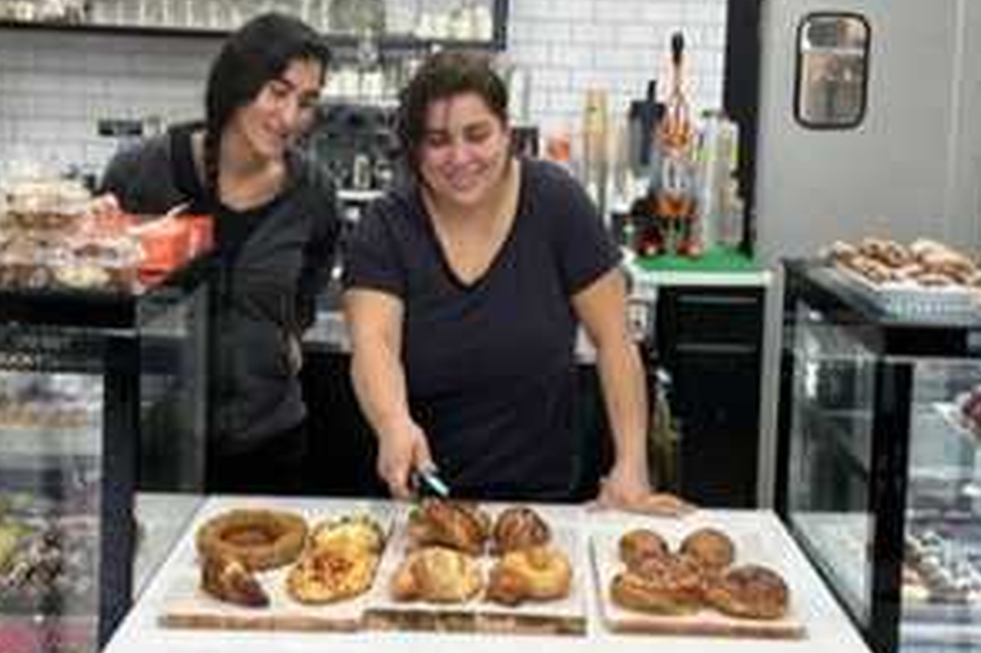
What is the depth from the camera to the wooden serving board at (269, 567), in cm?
255.1
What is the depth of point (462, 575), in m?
2.551
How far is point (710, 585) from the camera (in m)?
2.754
